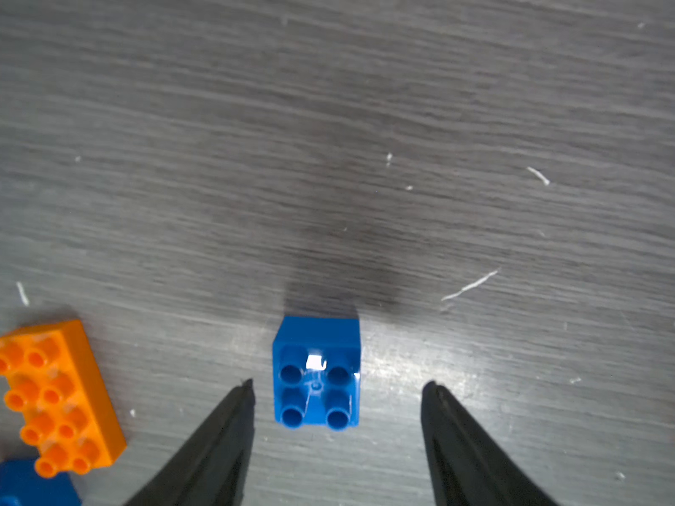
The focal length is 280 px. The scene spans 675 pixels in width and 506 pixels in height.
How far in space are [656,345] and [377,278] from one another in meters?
0.12

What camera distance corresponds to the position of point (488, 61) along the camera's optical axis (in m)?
0.09

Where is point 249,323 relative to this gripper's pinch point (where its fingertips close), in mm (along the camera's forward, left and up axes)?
(21, 35, 20)

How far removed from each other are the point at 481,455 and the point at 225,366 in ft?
0.33

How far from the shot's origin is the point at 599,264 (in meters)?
0.11

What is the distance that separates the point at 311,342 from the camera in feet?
0.33

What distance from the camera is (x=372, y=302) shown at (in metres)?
0.11

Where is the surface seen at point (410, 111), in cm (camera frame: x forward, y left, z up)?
(9.8, -2.5, 4.6)

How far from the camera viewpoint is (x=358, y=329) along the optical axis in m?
0.11

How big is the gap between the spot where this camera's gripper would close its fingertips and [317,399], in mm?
8

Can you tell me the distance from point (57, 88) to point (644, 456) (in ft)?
0.90

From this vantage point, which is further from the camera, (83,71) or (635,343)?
(635,343)

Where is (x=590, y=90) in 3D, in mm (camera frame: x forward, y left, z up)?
(95, -85, 51)

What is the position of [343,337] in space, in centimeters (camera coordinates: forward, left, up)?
(10.3, -0.2, -2.9)

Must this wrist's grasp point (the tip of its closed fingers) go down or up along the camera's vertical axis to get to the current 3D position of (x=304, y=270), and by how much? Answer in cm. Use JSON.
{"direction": "up", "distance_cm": 4.1}

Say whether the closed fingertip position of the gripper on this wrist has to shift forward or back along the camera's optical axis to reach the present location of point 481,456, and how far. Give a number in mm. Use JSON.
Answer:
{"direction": "back", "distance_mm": 32}

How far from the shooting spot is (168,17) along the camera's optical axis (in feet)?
0.30

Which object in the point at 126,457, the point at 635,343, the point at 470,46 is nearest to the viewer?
the point at 470,46

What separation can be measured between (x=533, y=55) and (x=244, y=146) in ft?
0.33

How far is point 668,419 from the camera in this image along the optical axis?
12.4 centimetres

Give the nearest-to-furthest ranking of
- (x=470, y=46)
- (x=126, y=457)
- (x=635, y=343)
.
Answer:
1. (x=470, y=46)
2. (x=635, y=343)
3. (x=126, y=457)

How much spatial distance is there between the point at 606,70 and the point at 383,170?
0.257 feet

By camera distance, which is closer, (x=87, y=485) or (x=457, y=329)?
(x=457, y=329)

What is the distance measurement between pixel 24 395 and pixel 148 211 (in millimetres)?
88

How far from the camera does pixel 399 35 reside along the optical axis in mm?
92

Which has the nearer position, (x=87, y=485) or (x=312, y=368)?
(x=312, y=368)

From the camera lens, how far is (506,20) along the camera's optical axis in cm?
9.1
